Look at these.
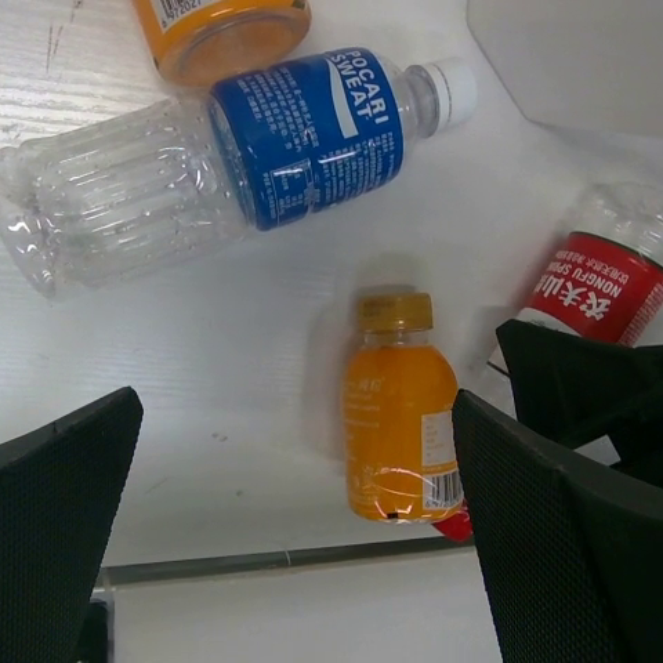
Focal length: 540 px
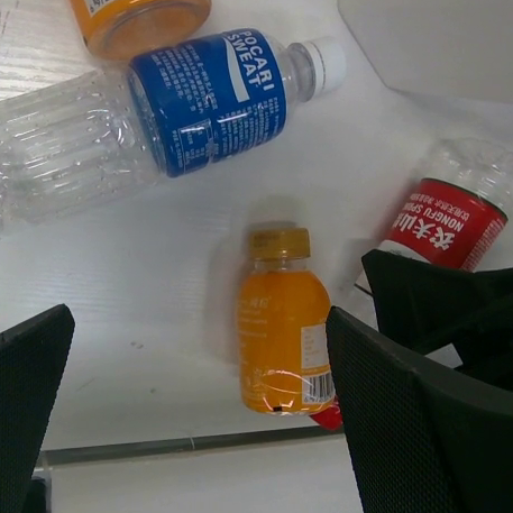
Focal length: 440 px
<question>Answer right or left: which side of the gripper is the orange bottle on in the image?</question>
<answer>left</answer>
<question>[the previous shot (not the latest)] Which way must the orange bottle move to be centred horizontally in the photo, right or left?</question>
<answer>right</answer>
